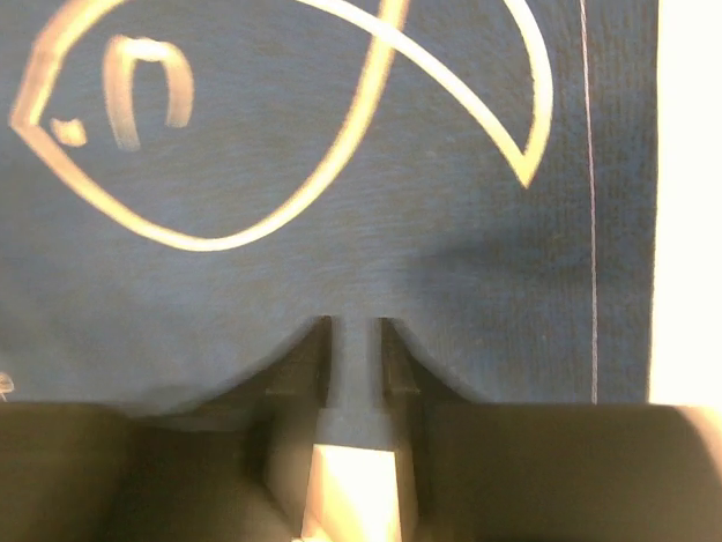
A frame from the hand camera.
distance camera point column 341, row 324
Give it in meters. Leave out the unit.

0.20

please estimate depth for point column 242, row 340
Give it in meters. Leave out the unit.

0.22

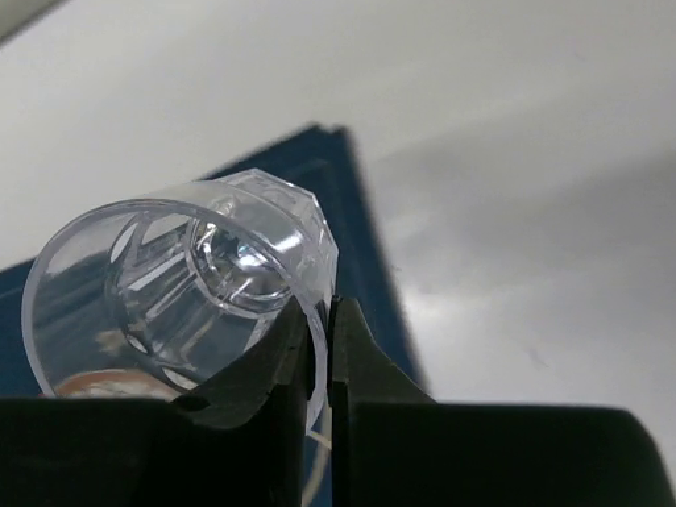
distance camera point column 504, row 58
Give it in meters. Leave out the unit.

0.29

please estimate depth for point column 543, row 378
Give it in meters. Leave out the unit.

0.29

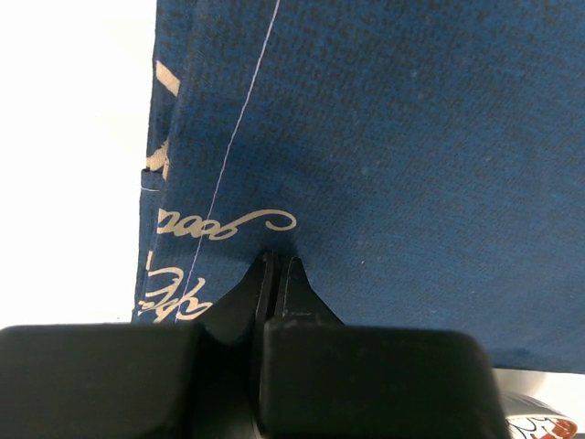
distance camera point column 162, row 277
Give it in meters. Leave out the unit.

0.14

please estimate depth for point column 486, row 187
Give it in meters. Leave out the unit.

0.13

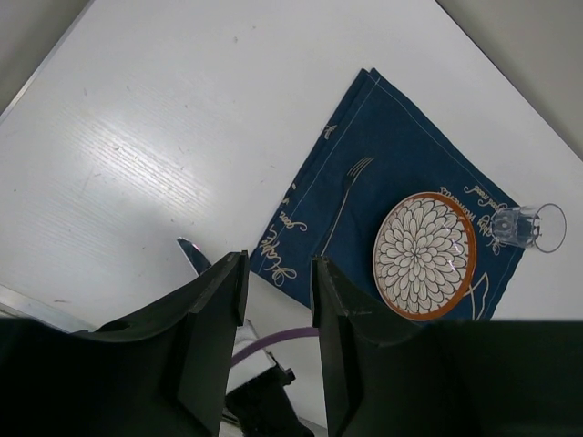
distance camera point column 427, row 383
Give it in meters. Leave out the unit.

0.04

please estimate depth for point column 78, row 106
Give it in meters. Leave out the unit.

0.42

